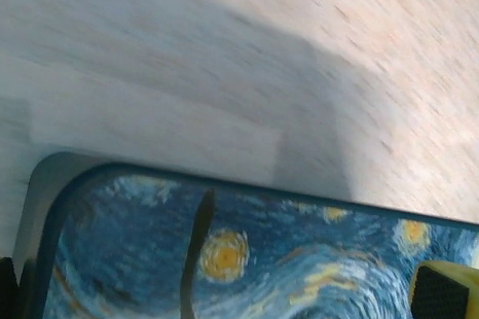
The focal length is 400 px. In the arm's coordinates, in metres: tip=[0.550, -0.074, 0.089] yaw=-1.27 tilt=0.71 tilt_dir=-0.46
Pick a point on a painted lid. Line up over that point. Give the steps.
Painted lid: at (266, 276)
Going straight down, the gripper lands at: (202, 274)
Offset right in the picture ≈ 0.018 m
Offset up in the picture ≈ -0.003 m
Picture right, in the arm's axes = (cos(yaw), sin(yaw)) = (cos(-1.27), sin(-1.27)) = (0.296, -0.955)
Picture up, in the arm's axes = (-sin(yaw), cos(yaw)) = (0.955, 0.296)
Move = offset right × picture right + offset up × picture up = 0.018 × (0.296, -0.955) + (-0.003) × (0.955, 0.296) = (0.002, -0.018) m
Target = tip + move = (0.550, -0.074) + (0.002, -0.018) = (0.552, -0.092) m
Distance to move = √(0.002² + (-0.018)²) = 0.018 m
Lined up already (within 0.02 m)? 0.018 < 0.02, so yes
